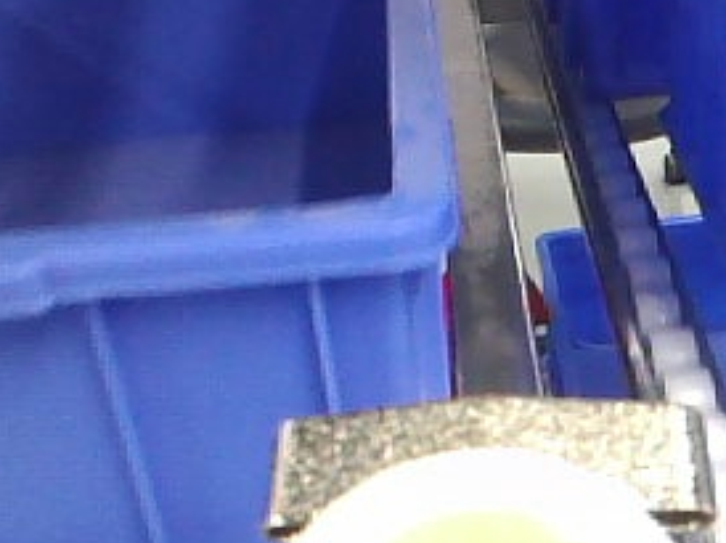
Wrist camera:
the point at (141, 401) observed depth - 392 millimeters
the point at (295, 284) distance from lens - 368 millimeters
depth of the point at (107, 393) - 387 millimeters
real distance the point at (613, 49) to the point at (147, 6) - 282 millimeters
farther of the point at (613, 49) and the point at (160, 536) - The point at (613, 49)
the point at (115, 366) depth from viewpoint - 384 millimeters
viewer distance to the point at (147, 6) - 789 millimeters
